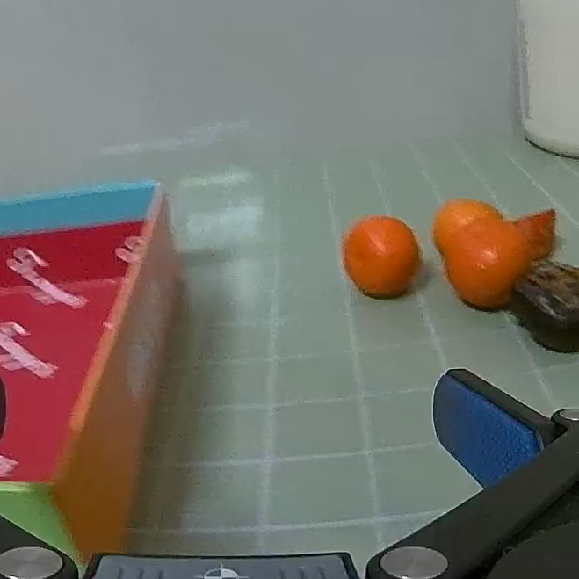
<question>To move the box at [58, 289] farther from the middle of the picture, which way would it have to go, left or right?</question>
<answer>left</answer>
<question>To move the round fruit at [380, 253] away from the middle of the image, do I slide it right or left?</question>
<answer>right</answer>
